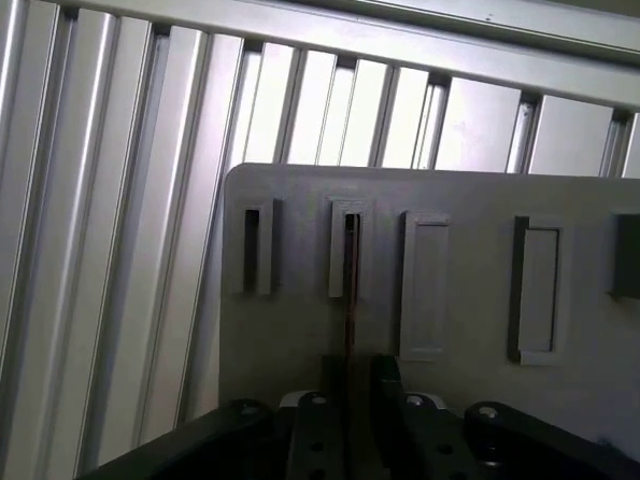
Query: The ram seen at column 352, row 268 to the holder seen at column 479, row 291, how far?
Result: About 5.3 cm.
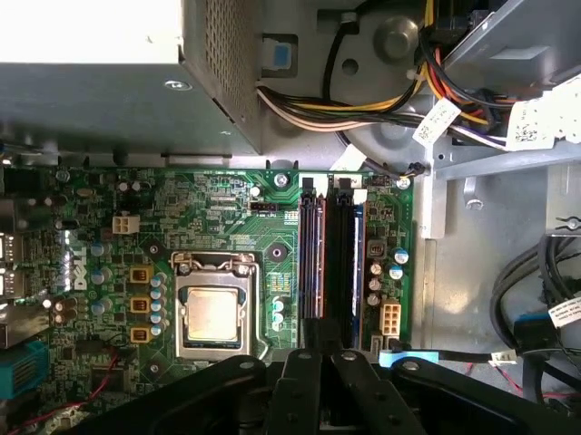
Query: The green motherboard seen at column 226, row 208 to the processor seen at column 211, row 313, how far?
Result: About 6.3 cm.
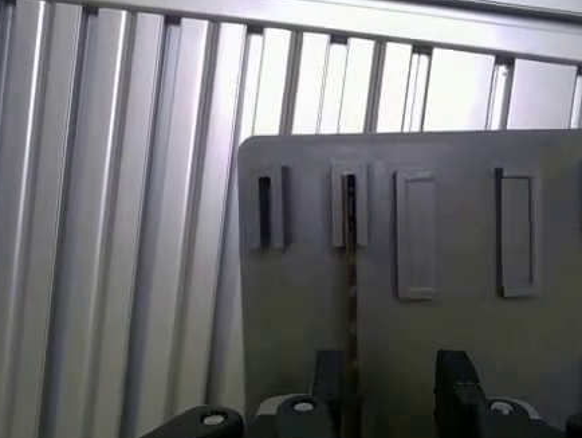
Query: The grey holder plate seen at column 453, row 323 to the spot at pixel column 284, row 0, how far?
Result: About 17.0 cm.
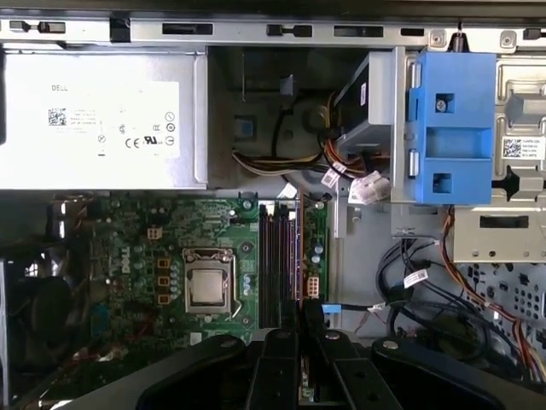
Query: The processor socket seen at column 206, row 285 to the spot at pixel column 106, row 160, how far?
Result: About 18.1 cm.
